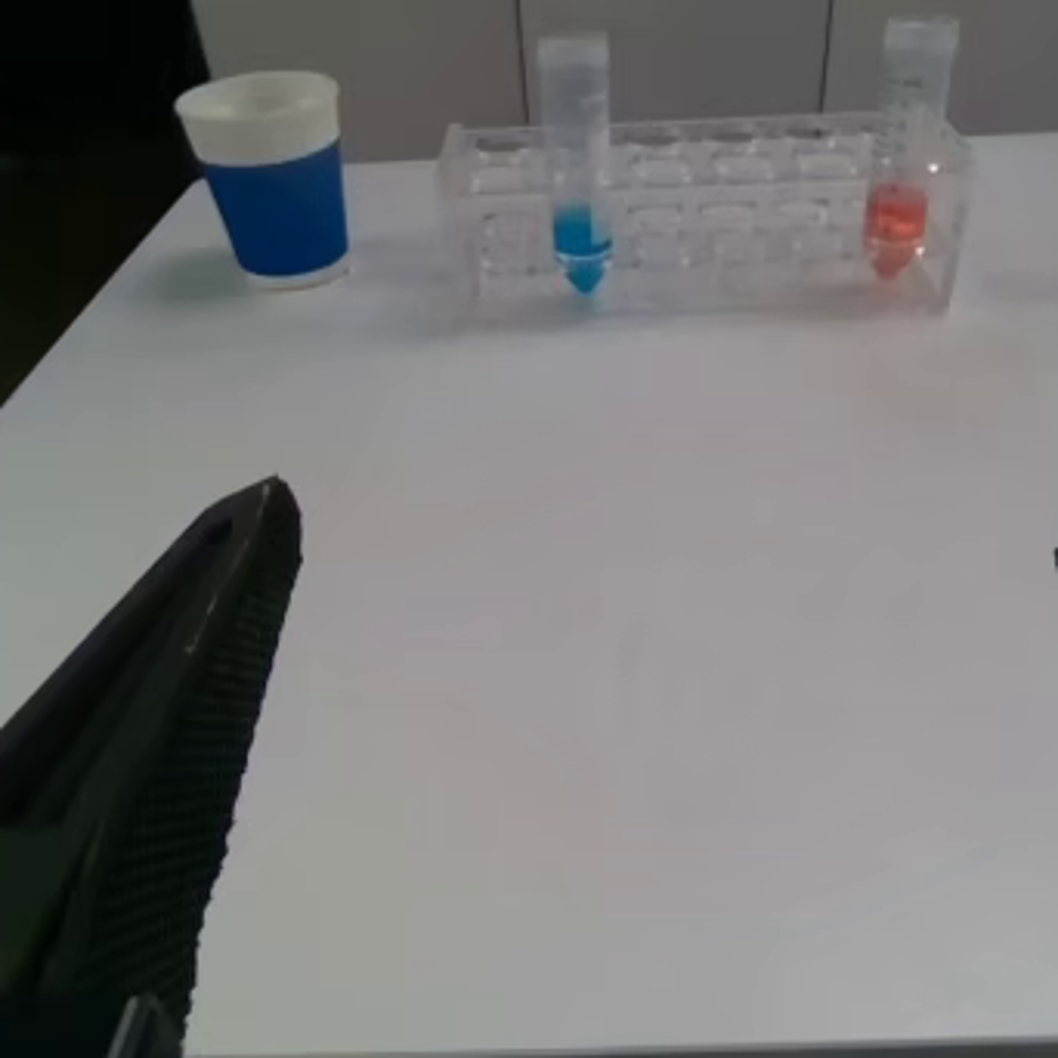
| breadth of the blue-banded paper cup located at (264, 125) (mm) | 62 |
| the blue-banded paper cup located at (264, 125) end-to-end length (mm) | 106 |
